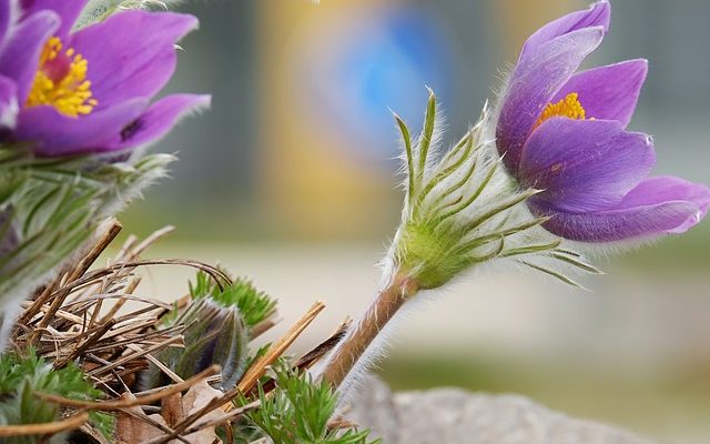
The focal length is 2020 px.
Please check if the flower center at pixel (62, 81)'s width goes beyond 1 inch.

No

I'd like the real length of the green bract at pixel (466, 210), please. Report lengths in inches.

~1.8 inches

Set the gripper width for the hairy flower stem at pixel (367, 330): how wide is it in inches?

~0.2 inches

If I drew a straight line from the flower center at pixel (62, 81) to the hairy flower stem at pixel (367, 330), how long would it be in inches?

~3.5 inches

